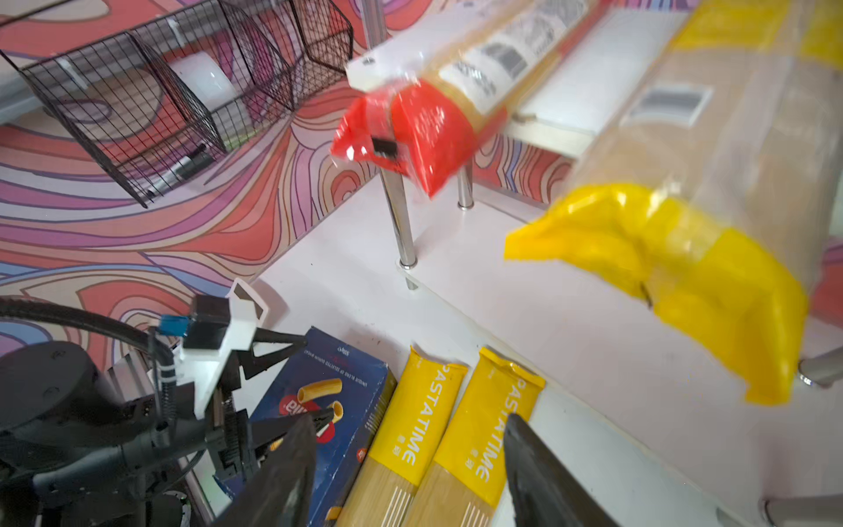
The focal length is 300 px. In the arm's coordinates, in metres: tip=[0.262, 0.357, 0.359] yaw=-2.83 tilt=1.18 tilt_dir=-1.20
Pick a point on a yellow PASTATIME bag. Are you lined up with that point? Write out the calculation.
Yellow PASTATIME bag: pixel (411, 431)
Where the gripper would land, going straight down: (444, 502)
Error right in the picture ≈ -0.036 m
Error up in the picture ≈ 0.070 m
Picture right, in the arm's axes = (cos(yaw), sin(yaw)) = (cos(-2.83), sin(-2.83)) = (-0.952, -0.307)
Picture up, in the arm's axes = (-sin(yaw), cos(yaw)) = (0.307, -0.952)
Move = error right × picture right + error up × picture up = -0.036 × (-0.952, -0.307) + 0.070 × (0.307, -0.952) = (0.056, -0.056) m
Goal = tip + move = (0.262, 0.357) + (0.056, -0.056) = (0.318, 0.301) m
Length of the move = √(0.056² + (-0.056)²) = 0.079 m
Lined up (within 0.02 m)? 0.079 ≥ 0.02, so no
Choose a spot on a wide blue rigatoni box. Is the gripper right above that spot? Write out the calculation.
Wide blue rigatoni box: pixel (332, 376)
Where the gripper would land, going straight down: (444, 502)
Error right in the picture ≈ -0.136 m
Error up in the picture ≈ 0.127 m
Picture right, in the arm's axes = (cos(yaw), sin(yaw)) = (cos(-2.83), sin(-2.83)) = (-0.952, -0.307)
Picture up, in the arm's axes = (-sin(yaw), cos(yaw)) = (0.307, -0.952)
Move = error right × picture right + error up × picture up = -0.136 × (-0.952, -0.307) + 0.127 × (0.307, -0.952) = (0.168, -0.079) m
Goal = tip + move = (0.262, 0.357) + (0.168, -0.079) = (0.430, 0.278) m
Length of the move = √(0.168² + (-0.079)²) = 0.186 m
Lined up (within 0.02 m)? 0.186 ≥ 0.02, so no
